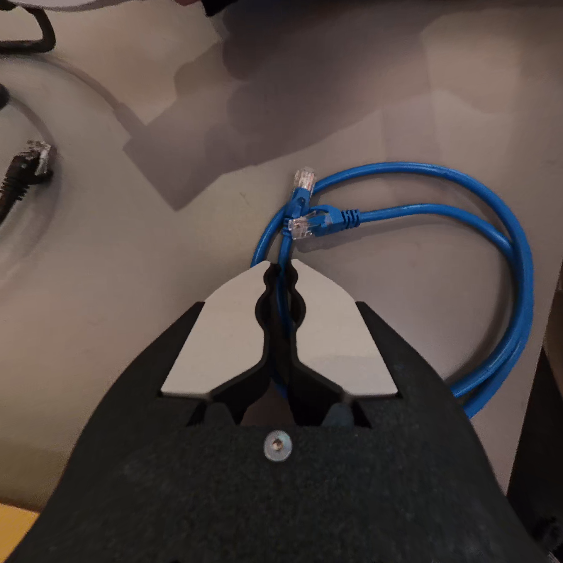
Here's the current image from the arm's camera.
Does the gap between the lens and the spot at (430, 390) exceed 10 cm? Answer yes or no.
no
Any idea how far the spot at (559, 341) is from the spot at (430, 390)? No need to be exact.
roughly 14 cm
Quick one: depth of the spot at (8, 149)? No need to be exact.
roughly 16 cm
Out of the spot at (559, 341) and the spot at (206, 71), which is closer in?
the spot at (559, 341)
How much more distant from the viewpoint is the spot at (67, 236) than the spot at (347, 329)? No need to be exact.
roughly 7 cm
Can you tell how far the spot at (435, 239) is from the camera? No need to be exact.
roughly 14 cm
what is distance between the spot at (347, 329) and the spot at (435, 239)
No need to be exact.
roughly 10 cm
